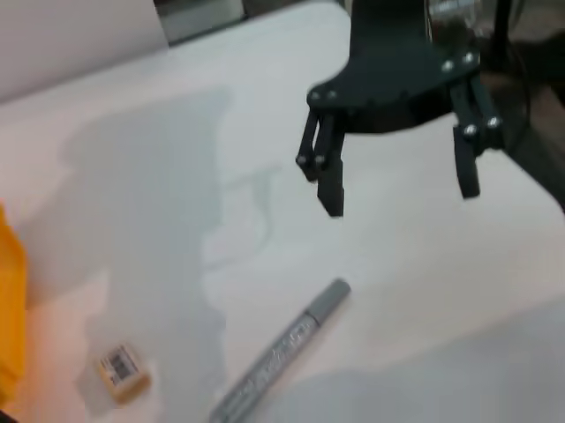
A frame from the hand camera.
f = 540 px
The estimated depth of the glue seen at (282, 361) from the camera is 35 cm.
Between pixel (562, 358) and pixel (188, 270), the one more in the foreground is pixel (562, 358).
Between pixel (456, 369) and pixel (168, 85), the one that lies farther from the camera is pixel (168, 85).
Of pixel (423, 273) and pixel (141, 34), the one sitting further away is pixel (141, 34).
